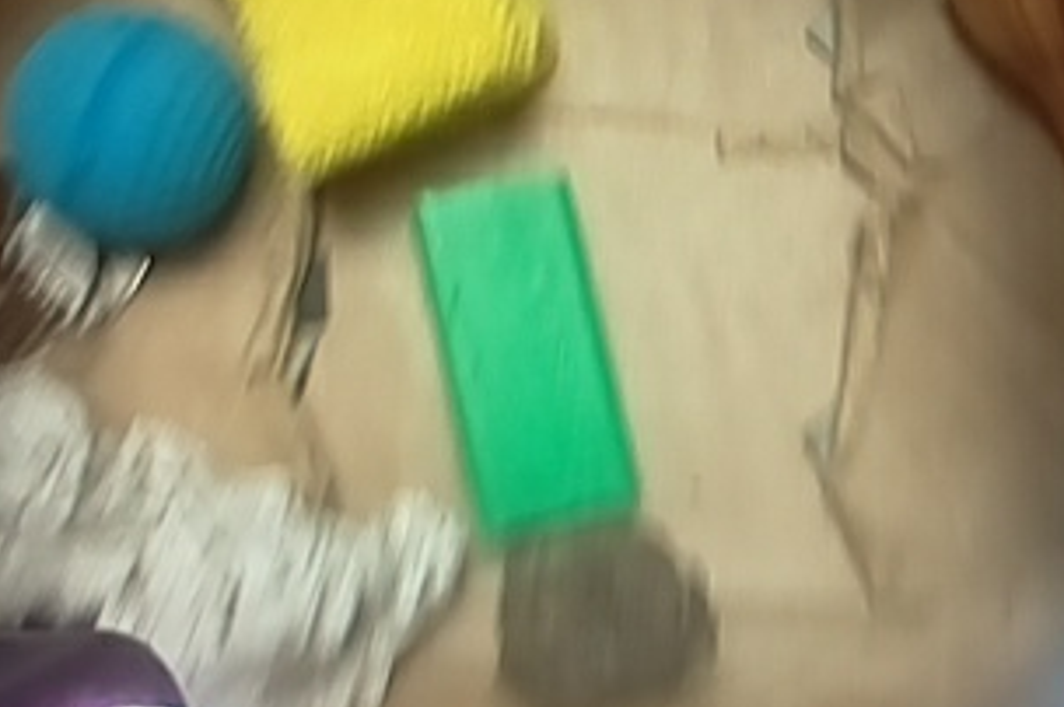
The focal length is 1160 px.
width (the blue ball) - 40 mm
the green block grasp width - 28 mm
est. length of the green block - 61 mm
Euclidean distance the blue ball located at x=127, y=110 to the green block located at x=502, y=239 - 66 mm
